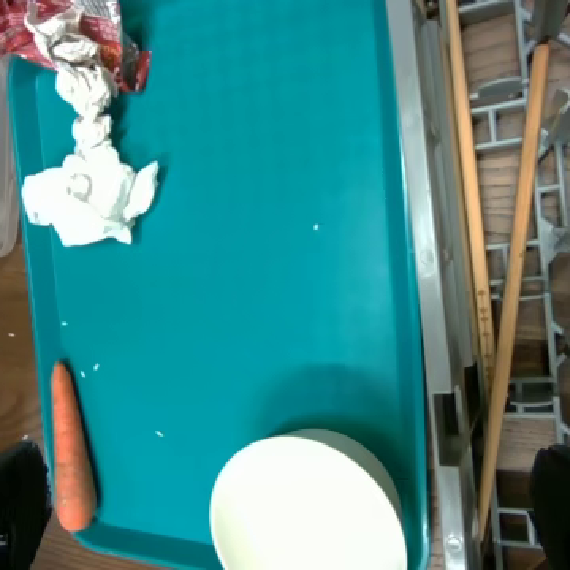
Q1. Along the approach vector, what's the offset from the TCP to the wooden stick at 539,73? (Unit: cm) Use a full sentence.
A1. The gripper's remaining advance to be level with the wooden stick at 539,73 is 19.5 centimeters.

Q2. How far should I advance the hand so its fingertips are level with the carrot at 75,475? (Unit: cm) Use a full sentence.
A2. Projected onto the approach axis, the distance from the fingertips to the carrot at 75,475 comes to 22.5 centimeters.

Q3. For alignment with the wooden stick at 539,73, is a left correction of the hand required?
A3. nope

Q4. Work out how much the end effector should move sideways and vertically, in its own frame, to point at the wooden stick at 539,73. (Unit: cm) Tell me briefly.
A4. Move the gripper 11.9 centimeters right and 6.1 centimeters up.

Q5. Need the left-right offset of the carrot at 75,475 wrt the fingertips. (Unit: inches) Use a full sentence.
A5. The off-center distance of the carrot at 75,475 from the gripper centerline is 6.6 inches left.

